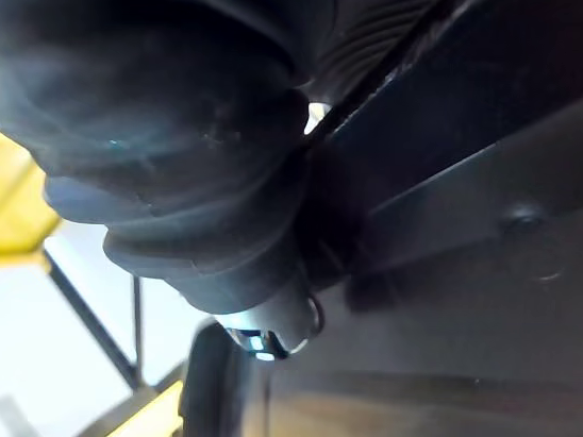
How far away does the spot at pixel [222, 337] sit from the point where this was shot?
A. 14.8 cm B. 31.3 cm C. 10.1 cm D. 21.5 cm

A. 14.8 cm

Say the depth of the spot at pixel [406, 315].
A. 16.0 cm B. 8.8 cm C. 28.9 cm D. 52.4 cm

B. 8.8 cm

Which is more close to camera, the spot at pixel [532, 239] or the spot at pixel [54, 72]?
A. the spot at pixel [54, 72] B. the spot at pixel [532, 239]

A. the spot at pixel [54, 72]

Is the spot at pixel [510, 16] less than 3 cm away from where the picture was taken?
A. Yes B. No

B. No

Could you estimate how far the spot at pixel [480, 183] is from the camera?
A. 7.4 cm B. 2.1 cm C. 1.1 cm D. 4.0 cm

A. 7.4 cm

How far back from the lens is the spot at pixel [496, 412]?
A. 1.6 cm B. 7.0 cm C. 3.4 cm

B. 7.0 cm

